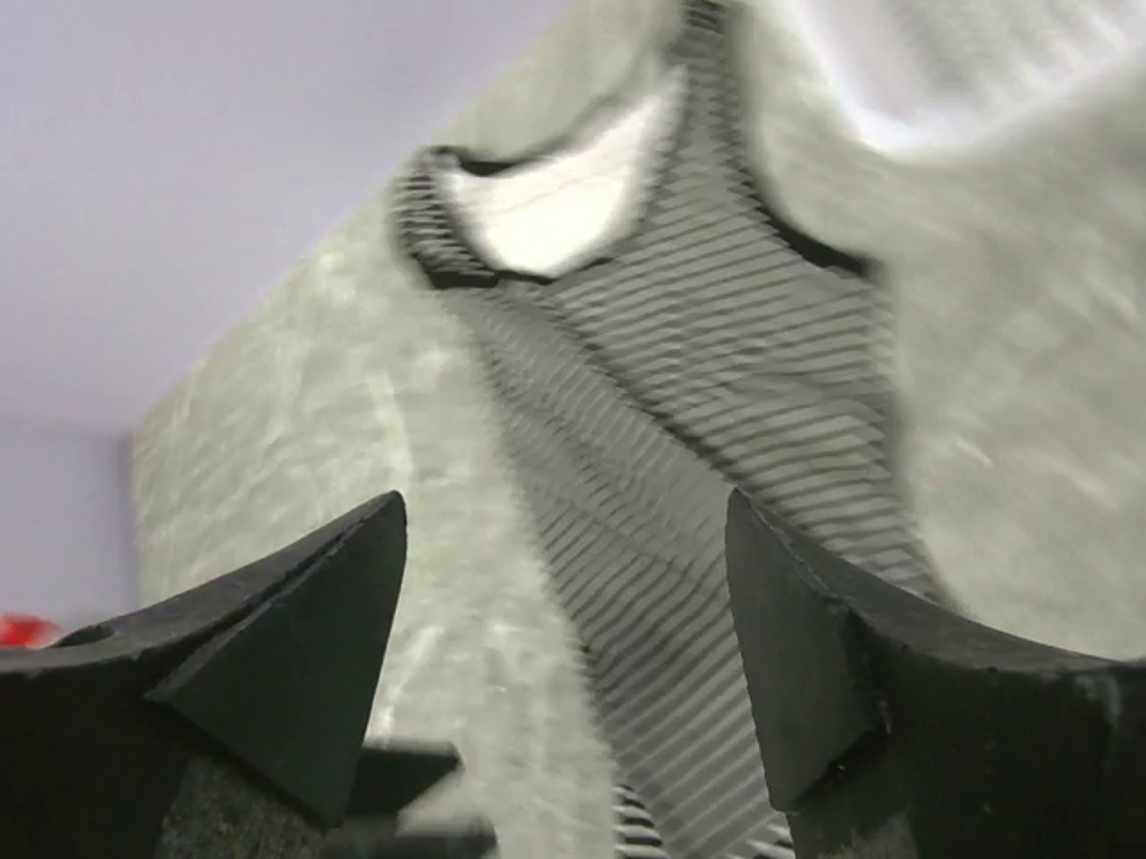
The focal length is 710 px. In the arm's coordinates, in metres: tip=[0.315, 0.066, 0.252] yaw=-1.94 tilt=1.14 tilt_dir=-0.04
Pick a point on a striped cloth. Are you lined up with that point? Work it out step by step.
Striped cloth: pixel (706, 357)
Where the gripper would land if it went straight down: (877, 526)
Error right in the image ~ -0.090 m
Error up in the image ~ 0.100 m
Image right, in the arm's axes = (cos(yaw), sin(yaw)) = (cos(-1.94), sin(-1.94)) = (-0.361, -0.933)
Image up, in the arm's axes = (-sin(yaw), cos(yaw)) = (0.933, -0.361)
Move = error right * image right + error up * image up = -0.090 * (-0.361, -0.933) + 0.100 * (0.933, -0.361) = (0.126, 0.048) m
New position = tip + move = (0.315, 0.066) + (0.126, 0.048) = (0.441, 0.114) m
Distance to move = sqrt(0.126**2 + 0.048**2) = 0.135 m
Lined up (within 0.02 m)? 0.135 >= 0.02, so no
